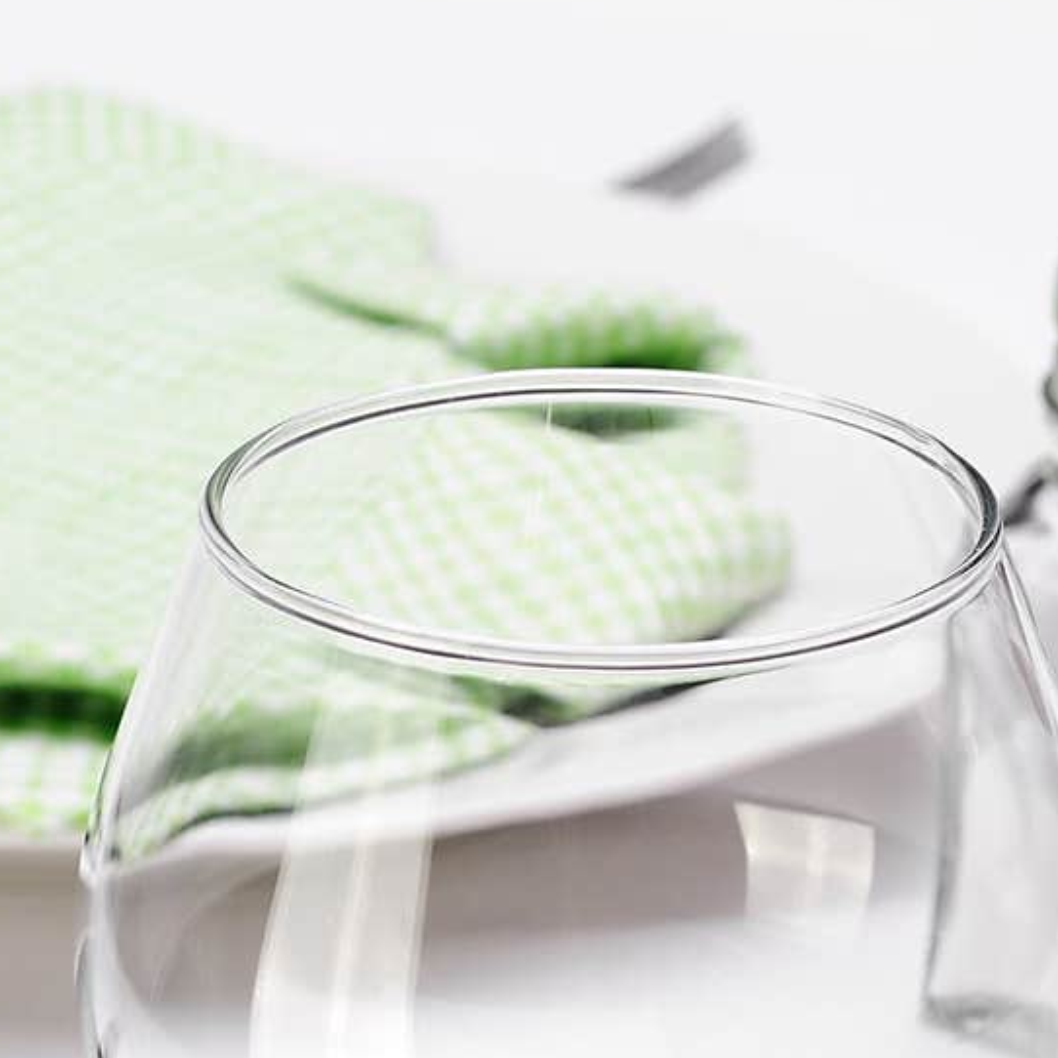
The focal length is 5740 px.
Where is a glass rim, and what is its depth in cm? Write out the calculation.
Position in the image: (602, 652)
Endpoints: (200, 516), (1000, 528)
Apparent span = sqrt((1000 - 200)^2 + (528 - 516)^2) = 800 px
Physical span ≈ 6.8 cm
Distance = focal length * physical span / apparent span = 5740 * 6.8 / 800 = 48.8 cm
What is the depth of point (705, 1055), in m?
0.508
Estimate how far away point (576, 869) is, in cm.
49.2
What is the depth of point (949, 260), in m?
0.901
